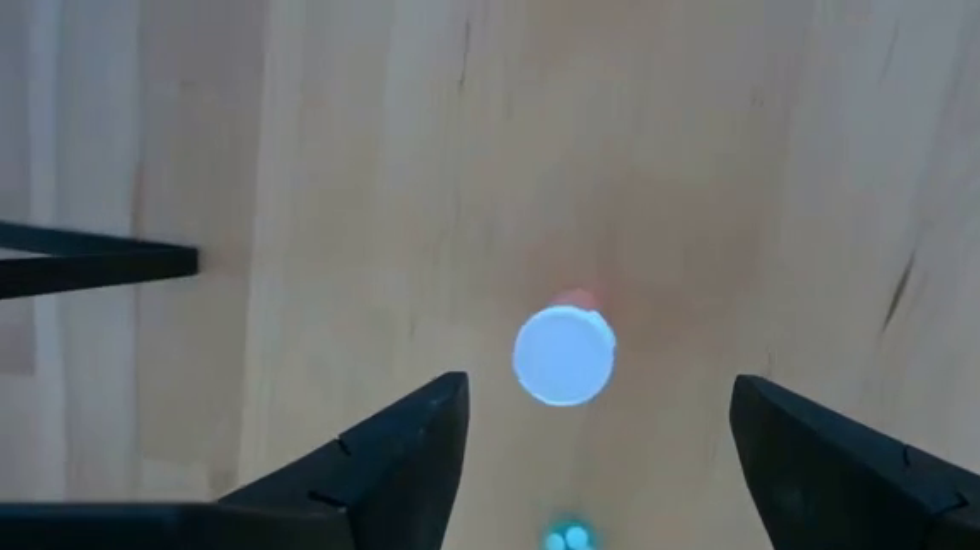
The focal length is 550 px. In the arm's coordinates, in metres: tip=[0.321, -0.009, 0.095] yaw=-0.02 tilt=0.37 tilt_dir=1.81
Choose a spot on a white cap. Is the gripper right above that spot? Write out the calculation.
White cap: at (566, 355)
Where the gripper would land: (602, 384)
Error right in the image ≈ -0.009 m
Error up in the image ≈ 0.008 m
Image right, in the arm's axes = (cos(yaw), sin(yaw)) = (cos(-0.02), sin(-0.02)) = (1.000, -0.020)
Image up, in the arm's axes = (-sin(yaw), cos(yaw)) = (0.020, 1.000)
Move = error right × image right + error up × image up = -0.009 × (1.000, -0.020) + 0.008 × (0.020, 1.000) = (-0.009, 0.008) m
Target = tip + move = (0.321, -0.009) + (-0.009, 0.008) = (0.312, -0.001) m
Distance to move = √((-0.009)² + 0.008²) = 0.012 m
Lined up (within 0.02 m)? 0.012 < 0.02, so yes
